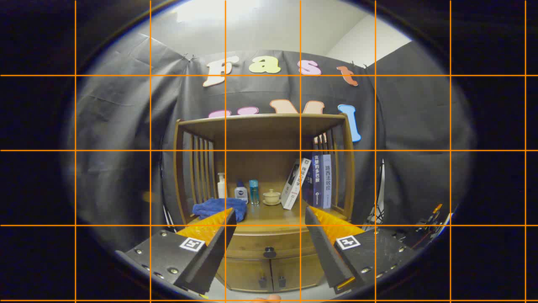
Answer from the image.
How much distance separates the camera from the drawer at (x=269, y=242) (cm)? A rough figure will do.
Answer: 33
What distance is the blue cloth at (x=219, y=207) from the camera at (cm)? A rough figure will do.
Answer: 42
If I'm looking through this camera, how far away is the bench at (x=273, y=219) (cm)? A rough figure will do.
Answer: 44
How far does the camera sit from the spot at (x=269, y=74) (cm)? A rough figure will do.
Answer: 86
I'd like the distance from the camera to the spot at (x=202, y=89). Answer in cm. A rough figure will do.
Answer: 81
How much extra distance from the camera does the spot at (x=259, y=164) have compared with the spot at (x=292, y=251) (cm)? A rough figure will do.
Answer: 37
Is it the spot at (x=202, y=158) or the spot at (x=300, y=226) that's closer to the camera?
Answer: spot at (x=300, y=226)
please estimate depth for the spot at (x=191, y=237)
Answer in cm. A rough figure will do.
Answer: 7
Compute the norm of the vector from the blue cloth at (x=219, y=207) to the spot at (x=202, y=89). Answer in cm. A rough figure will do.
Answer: 93
